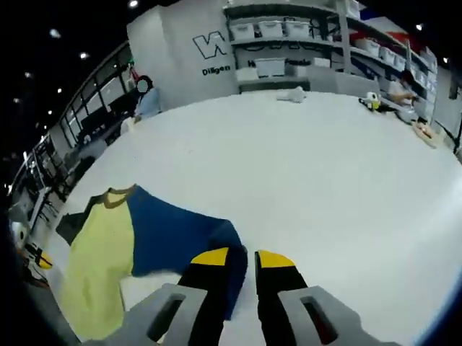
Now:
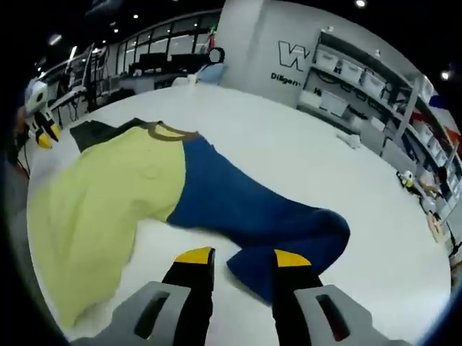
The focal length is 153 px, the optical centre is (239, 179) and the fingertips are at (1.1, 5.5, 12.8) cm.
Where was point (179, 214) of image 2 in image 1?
[138, 265]
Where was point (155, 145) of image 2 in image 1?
[111, 214]
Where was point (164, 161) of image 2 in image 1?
[119, 225]
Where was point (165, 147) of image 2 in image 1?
[118, 212]
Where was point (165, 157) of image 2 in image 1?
[119, 221]
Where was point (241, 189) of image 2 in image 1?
[178, 222]
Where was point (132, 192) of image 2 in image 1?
[109, 262]
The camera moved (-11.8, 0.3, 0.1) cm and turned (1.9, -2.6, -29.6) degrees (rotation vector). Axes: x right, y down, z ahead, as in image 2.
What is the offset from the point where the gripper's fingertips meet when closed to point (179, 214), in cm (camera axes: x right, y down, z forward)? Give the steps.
In image 1: (138, 265)
Lens distortion: too large to triangulate
Estimated depth ≈ 16.9 cm
Right of the camera ≈ -7.1 cm
Down from the camera ≈ 4.1 cm
From the fingertips = (right, down, depth) − fingertips = (-7.1, 4.1, 16.9) − (1.1, 5.5, 12.8) = (-8.2, -1.4, 4.1) cm
If I closed now, would that point be between the fingertips? no
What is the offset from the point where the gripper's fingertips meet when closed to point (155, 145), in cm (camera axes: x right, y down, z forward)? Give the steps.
In image 1: (111, 214)
Lens distortion: too large to triangulate
Estimated depth ≈ 25.9 cm
Right of the camera ≈ -16.2 cm
Down from the camera ≈ -6.6 cm
From the fingertips = (right, down, depth) − fingertips = (-16.2, -6.6, 25.9) − (1.1, 5.5, 12.8) = (-17.3, -12.1, 13.1) cm
If I closed now, would that point be between the fingertips? no
